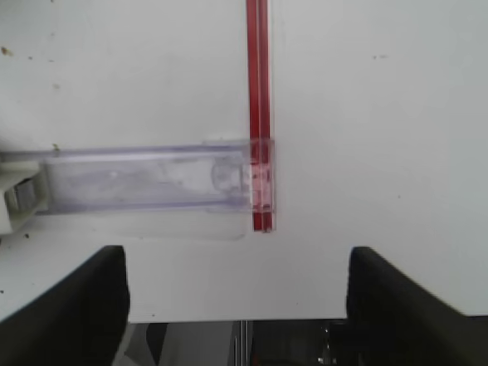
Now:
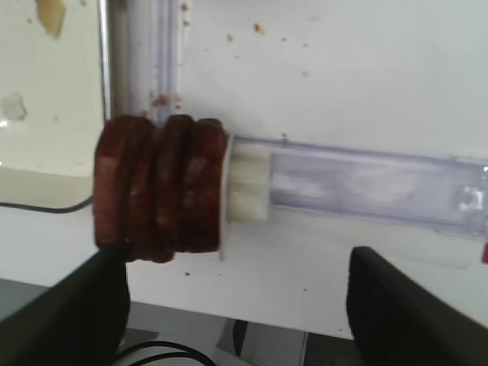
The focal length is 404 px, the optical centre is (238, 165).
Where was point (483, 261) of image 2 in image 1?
[254, 229]
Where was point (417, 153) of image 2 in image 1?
[174, 145]
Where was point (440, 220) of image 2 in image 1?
[208, 200]
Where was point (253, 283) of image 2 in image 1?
hidden
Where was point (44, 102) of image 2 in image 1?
out of view
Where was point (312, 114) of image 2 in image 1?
[74, 123]
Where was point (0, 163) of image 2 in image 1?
out of view
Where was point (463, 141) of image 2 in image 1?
[208, 128]
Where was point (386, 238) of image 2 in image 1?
[169, 224]
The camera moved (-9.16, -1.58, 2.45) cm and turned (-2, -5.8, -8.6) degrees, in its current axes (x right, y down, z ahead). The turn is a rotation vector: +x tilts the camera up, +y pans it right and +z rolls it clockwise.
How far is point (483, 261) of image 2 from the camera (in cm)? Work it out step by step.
In image 1: (254, 229)
Lens distortion: small
Corrected for the turn = (254, 229) rotated by (2, 5.8, 8.6) degrees = (286, 220)
Disparity in x = 286 - 483 = -197 px
Pixels from centre = 286 - 238 = 48 px
Depth = (focal length * move right - pixels from centre * move ahead) / disparity = (404 * (-9.16) - 48 * 2.45) / (-197) = (-3700.64 - 117.6) / (-197) = -3818.24 / (-197) = 19.4 cm
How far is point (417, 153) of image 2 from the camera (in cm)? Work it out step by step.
In image 1: (174, 145)
Lens distortion: small
Corrected for the turn = (174, 145) rotated by (2, 5.8, 8.6) degrees = (220, 125)
Disparity in x = 220 - 417 = -197 px
Pixels from centre = 220 - 238 = -18 px
Depth = (focal length * move right - pixels from centre * move ahead) / disparity = (404 * (-9.16) - (-18) * 2.45) / (-197) = (-3700.64 - (-44.1)) / (-197) = -3656.54 / (-197) = 18.6 cm
